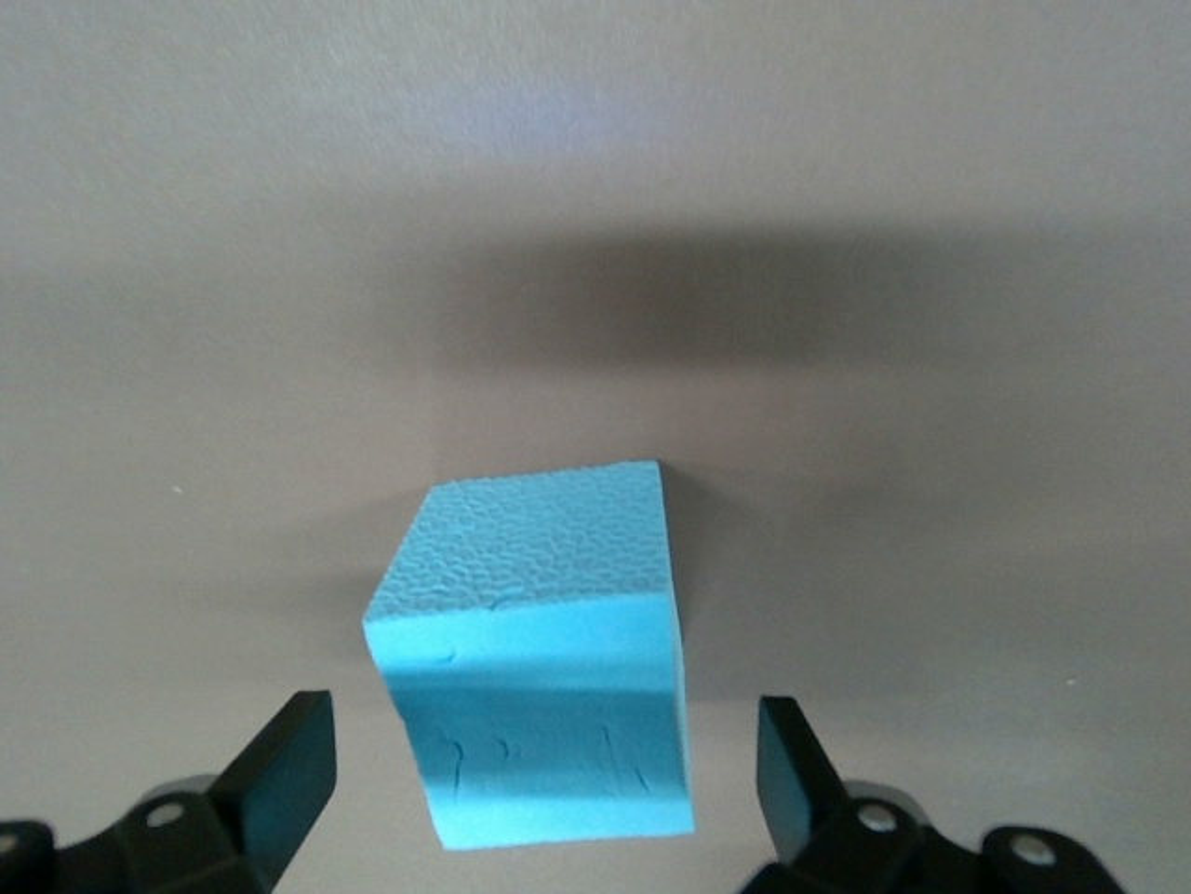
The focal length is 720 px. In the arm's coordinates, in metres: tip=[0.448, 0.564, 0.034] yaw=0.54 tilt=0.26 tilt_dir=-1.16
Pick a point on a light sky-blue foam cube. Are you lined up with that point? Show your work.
Light sky-blue foam cube: at (536, 654)
Where the gripper would land: (552, 712)
Gap right in the picture ≈ -0.001 m
Gap up in the picture ≈ 0.028 m
Picture right, in the arm's axes = (cos(yaw), sin(yaw)) = (cos(0.54), sin(0.54)) = (0.858, 0.514)
Picture up, in the arm's axes = (-sin(yaw), cos(yaw)) = (-0.514, 0.858)
Move = gap right × picture right + gap up × picture up = -0.001 × (0.858, 0.514) + 0.028 × (-0.514, 0.858) = (-0.015, 0.024) m
New position = tip + move = (0.448, 0.564) + (-0.015, 0.024) = (0.433, 0.588) m
Distance to move = √((-0.015)² + 0.024²) = 0.028 m
Lined up (within 0.02 m)? 0.028 ≥ 0.02, so no
